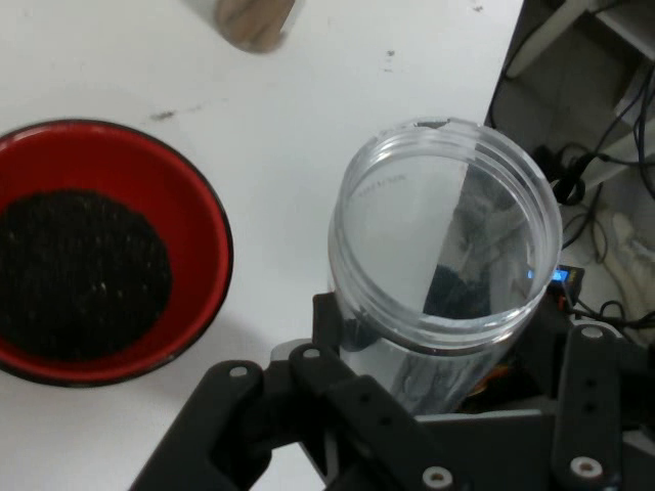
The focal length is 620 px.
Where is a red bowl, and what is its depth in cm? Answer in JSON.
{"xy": [209, 220], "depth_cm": 37.3}
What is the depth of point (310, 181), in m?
0.477
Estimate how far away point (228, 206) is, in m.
0.443
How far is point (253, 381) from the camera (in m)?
0.135
